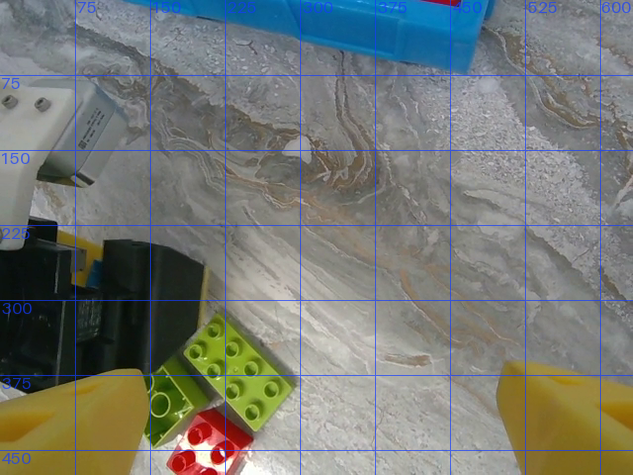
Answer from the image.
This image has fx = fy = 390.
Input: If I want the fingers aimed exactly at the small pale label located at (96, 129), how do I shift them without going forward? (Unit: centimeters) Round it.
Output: Move 10 centimeters left and 4 centimeters up.
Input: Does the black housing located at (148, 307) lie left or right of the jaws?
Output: Left, as far as I can tell.
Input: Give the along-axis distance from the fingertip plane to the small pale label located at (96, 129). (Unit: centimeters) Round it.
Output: It's 10 centimeters.
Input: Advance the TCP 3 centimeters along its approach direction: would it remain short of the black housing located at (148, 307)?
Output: yes
